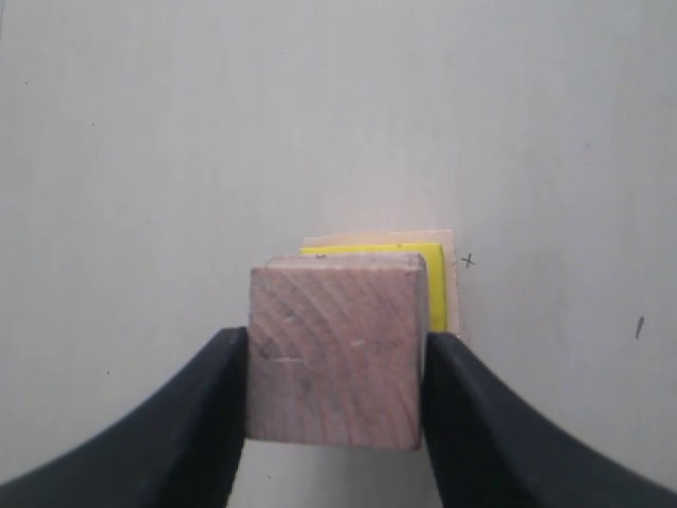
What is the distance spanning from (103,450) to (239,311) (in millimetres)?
296

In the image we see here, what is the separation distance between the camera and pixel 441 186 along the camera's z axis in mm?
348

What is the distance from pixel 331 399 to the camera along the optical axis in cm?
9.1

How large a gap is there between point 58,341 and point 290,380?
34.2 centimetres

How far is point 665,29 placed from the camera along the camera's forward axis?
0.333 meters

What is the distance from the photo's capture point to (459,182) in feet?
1.134

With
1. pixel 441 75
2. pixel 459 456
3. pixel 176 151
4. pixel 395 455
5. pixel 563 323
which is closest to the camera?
pixel 395 455

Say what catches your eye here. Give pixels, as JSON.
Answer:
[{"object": "yellow cube", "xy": [434, 287]}]

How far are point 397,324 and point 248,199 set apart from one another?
0.278m

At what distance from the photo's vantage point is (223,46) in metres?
0.391

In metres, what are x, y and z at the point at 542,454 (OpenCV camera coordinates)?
(0.029, 0.031, 0.073)

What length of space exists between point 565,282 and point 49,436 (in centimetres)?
37.3

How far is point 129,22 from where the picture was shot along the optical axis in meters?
0.410

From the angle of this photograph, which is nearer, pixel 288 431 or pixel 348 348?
pixel 288 431

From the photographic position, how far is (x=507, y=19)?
0.354 m

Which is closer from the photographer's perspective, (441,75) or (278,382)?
(278,382)

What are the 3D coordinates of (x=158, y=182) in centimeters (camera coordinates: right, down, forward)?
(-13.2, -3.6, 38.8)

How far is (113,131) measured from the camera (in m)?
0.401
